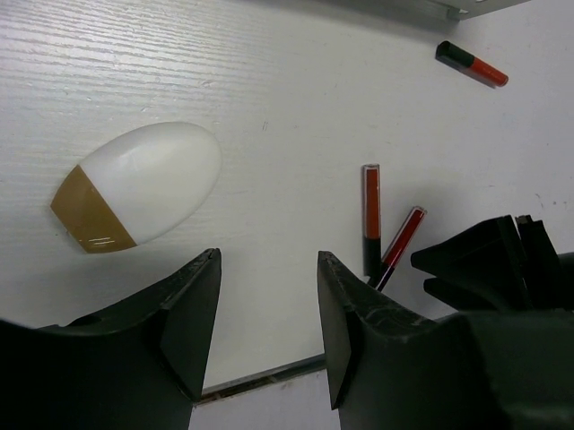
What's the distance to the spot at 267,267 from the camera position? 27.9 cm
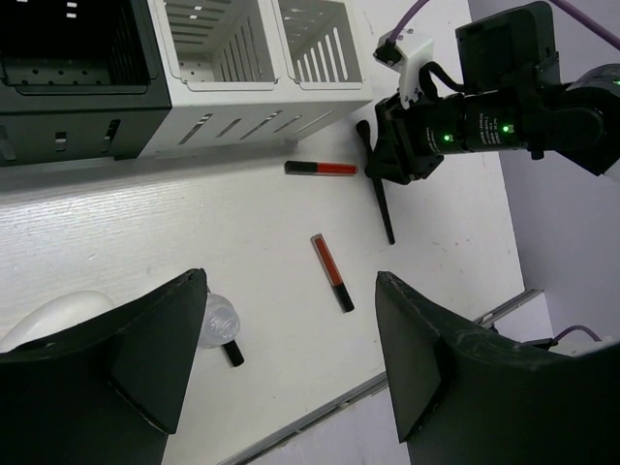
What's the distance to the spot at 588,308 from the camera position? 69.2 cm
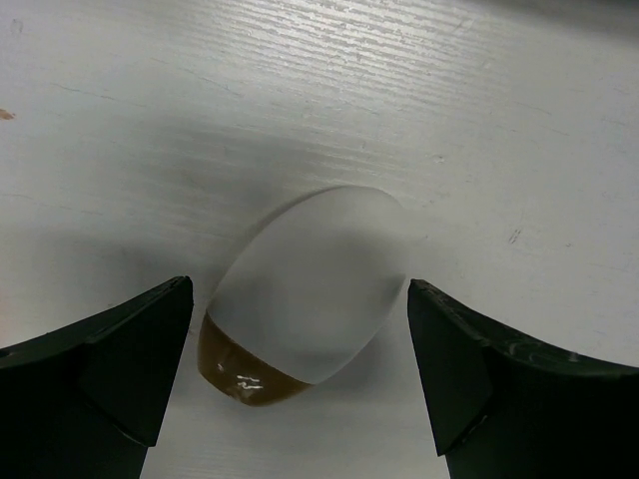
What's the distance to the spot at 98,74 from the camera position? 13.3 cm
